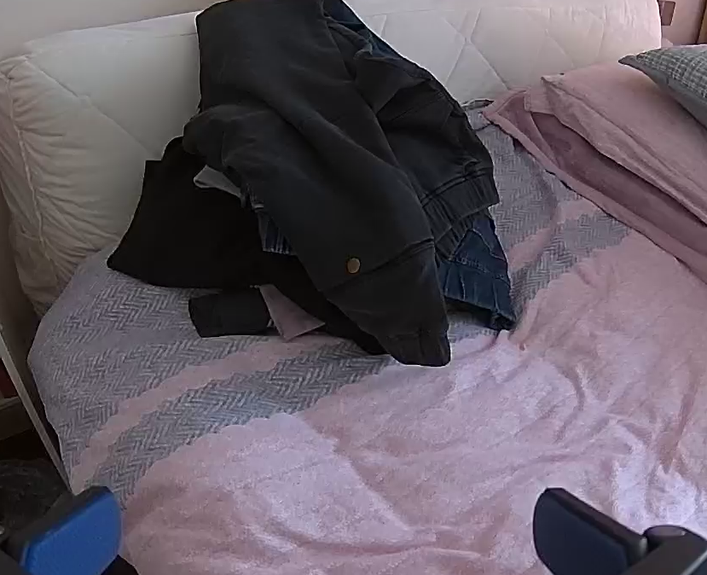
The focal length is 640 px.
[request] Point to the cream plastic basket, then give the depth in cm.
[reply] There isn't a cream plastic basket in this view.
[request] Say the depth of the pink bedspread @ 431,480.
[reply] Approximately 56.9 centimeters
